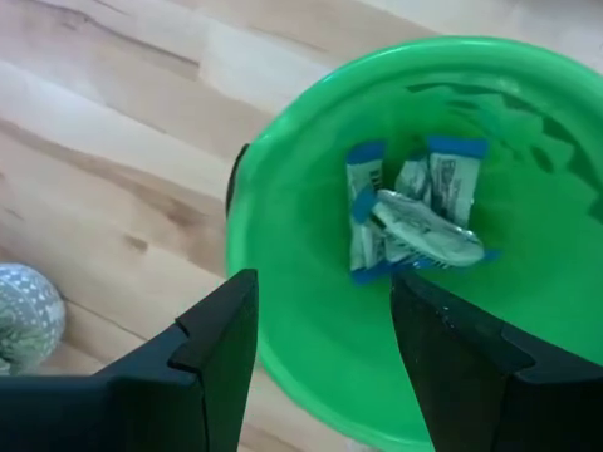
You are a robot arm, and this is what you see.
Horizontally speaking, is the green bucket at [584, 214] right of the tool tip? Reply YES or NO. YES
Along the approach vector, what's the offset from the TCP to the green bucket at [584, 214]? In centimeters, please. 7.1
